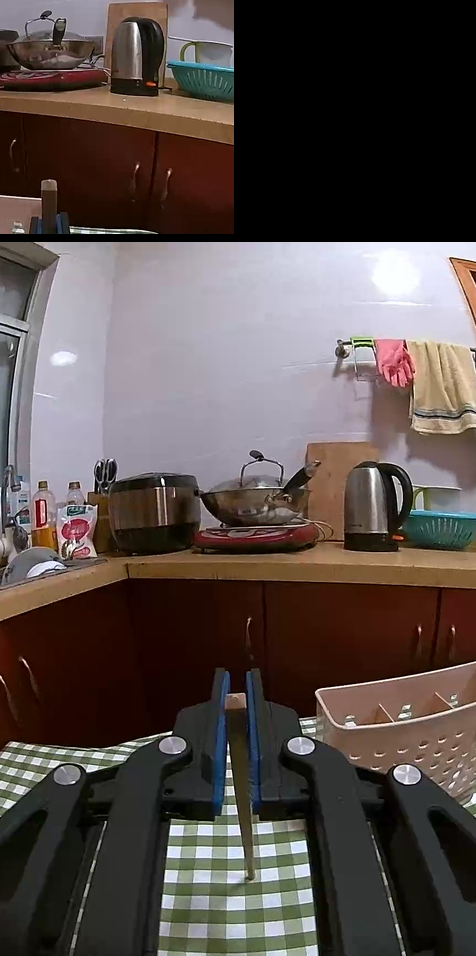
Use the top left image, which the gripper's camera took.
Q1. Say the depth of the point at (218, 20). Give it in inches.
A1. Roughly 38.9 inches from the viewpoint.

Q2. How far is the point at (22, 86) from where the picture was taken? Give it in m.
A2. 0.815 metres, roughly.

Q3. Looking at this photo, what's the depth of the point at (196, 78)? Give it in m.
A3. It's roughly 0.808 metres from the lens.

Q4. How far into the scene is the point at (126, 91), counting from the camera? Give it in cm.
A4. Its depth is about 79.0 centimetres.

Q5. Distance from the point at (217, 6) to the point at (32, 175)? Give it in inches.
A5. It comes to 36.5 inches.

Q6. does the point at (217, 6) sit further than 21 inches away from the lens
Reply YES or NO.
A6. YES

